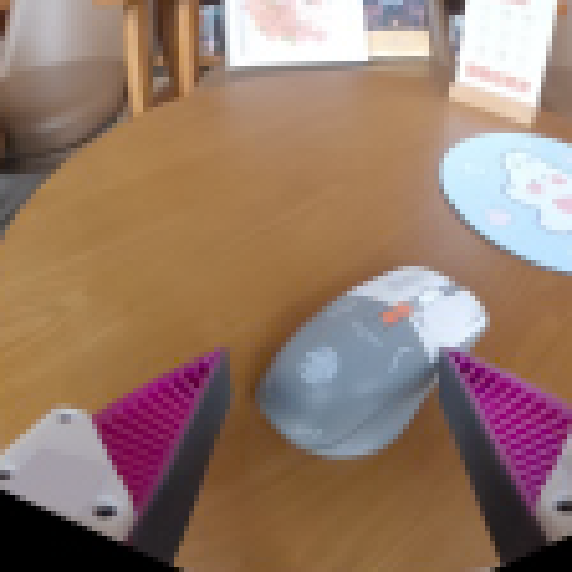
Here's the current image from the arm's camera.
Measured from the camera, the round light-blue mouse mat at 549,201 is 31.3 cm away.
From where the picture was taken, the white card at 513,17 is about 35.7 cm away.
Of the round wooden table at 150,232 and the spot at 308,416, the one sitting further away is the round wooden table at 150,232.
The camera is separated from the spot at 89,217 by 32.2 cm.
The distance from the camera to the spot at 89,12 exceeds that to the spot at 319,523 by 71.5 cm.
